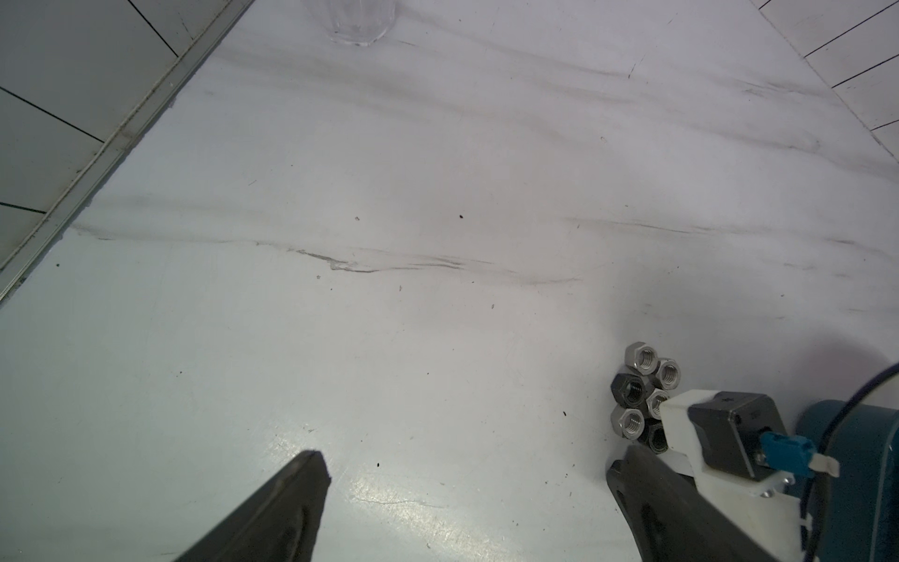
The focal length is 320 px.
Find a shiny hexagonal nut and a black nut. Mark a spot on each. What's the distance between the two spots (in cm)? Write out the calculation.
Shiny hexagonal nut: pixel (641, 358), depth ≈ 27.4 cm
Black nut: pixel (629, 387), depth ≈ 27.1 cm
Offset in the image plane ≈ 2.6 cm
Depth offset = 27.4 − 27.1 = 0.3 cm
Straight-line distance = √(offset in the image plane² + depth offset²) = √(2.6² + 0.3²) = 2.6 cm
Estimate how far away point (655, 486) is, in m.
0.08
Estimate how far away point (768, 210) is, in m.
0.32
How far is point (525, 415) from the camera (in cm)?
24.8
